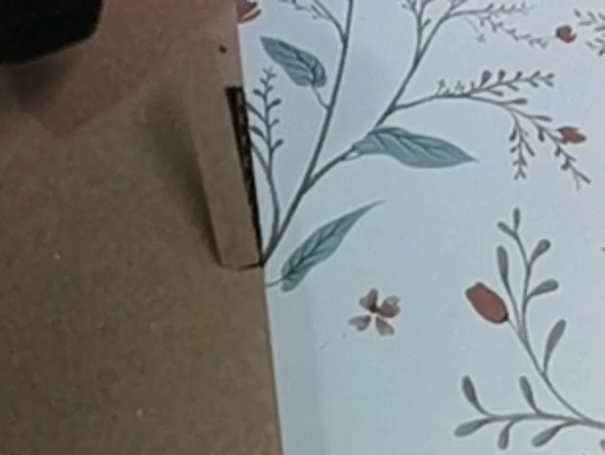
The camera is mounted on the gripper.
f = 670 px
- distance from camera to pixel (x=414, y=408): 13 centimeters
- distance camera to pixel (x=286, y=322): 14 centimeters
- est. distance pixel (x=584, y=371) to pixel (x=416, y=173): 6 centimeters
- pixel (x=416, y=173) or pixel (x=382, y=448) in front: pixel (x=382, y=448)
- viewer distance to pixel (x=584, y=371): 14 centimeters
- pixel (x=558, y=361) distance to camera: 14 centimeters
